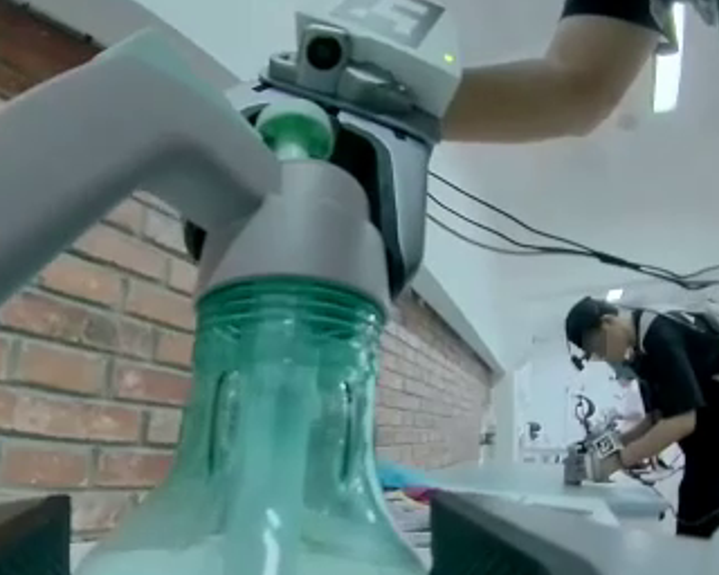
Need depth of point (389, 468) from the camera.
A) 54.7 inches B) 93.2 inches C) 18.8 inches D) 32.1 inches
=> D
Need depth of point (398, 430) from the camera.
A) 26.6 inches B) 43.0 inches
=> B
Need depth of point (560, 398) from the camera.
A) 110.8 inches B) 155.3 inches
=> B
